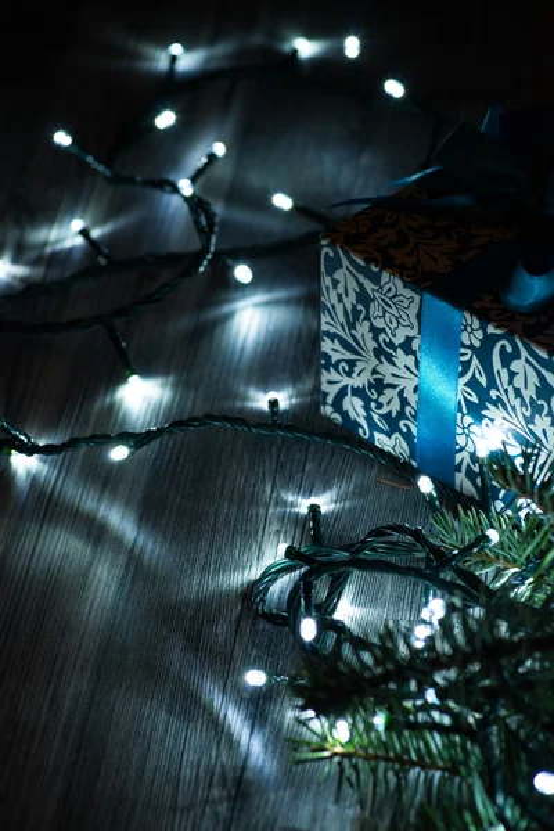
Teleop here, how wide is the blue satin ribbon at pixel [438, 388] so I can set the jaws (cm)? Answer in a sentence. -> My estimate is 2 cm.
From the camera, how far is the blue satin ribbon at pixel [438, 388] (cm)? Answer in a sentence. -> The depth is 74 cm.
